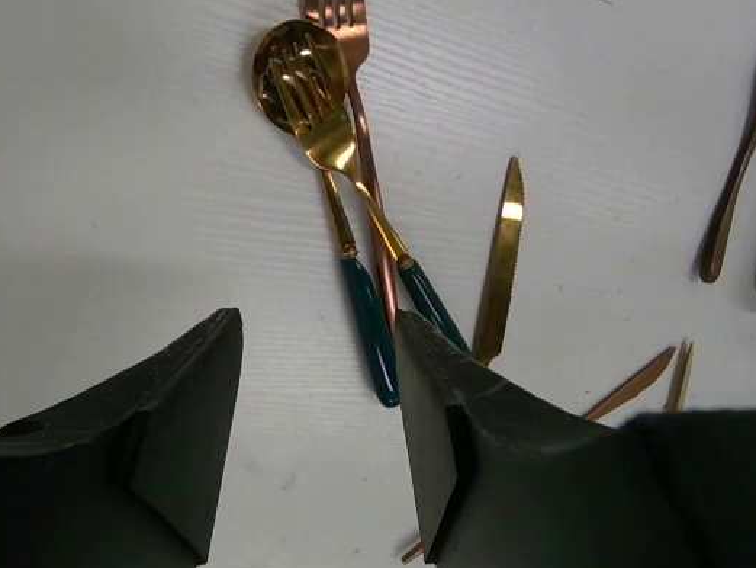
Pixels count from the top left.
Question: which direction does the copper fork near (334, 7) need to be dragged to reach the gold knife near (504, 247), right or left?
Answer: Right.

Question: The copper fork near (334, 7) stays where it is. Does the gold knife near (504, 247) need to move up or down in the image to get there?
Answer: Up.

